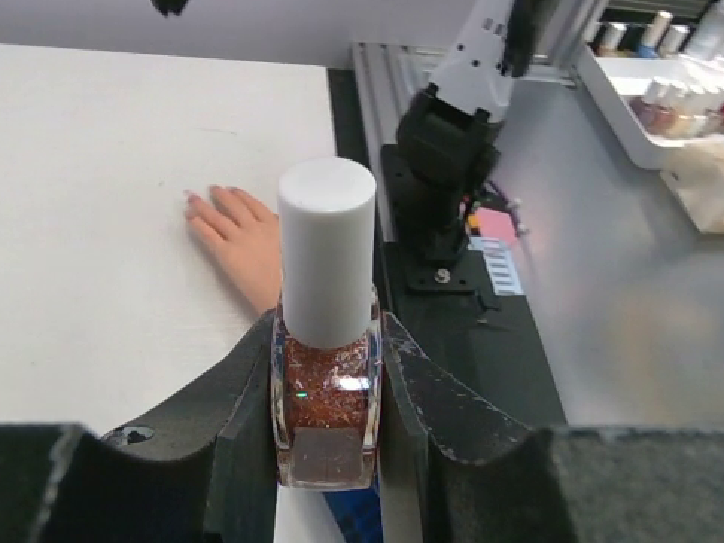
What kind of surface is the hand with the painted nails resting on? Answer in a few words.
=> A flat white tabletop
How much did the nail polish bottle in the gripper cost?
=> The photo doesn't show what the bottle cost, so I can't tell.
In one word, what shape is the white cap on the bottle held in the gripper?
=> Cylindrical
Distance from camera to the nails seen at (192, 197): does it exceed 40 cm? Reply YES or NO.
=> YES
